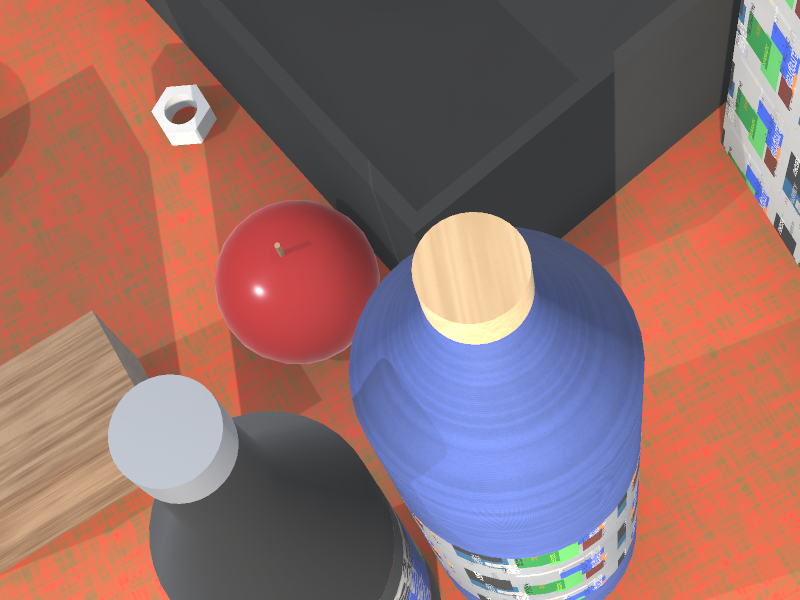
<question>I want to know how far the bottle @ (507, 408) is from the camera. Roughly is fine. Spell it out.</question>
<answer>Forty-one centimetres</answer>
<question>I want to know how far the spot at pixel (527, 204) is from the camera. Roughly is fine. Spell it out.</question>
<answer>Sixty-five centimetres</answer>
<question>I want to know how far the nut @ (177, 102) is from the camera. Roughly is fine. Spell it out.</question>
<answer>Seventy-six centimetres</answer>
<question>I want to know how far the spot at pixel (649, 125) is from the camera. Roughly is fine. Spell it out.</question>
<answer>Sixty-eight centimetres</answer>
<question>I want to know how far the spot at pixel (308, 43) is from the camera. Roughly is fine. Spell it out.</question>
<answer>Seventy-seven centimetres</answer>
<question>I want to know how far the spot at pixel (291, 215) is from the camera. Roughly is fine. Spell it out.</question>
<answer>Sixty-seven centimetres</answer>
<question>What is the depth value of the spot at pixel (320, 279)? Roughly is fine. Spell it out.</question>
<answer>Sixty-six centimetres</answer>
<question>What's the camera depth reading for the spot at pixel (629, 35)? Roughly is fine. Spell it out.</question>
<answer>Seventy-four centimetres</answer>
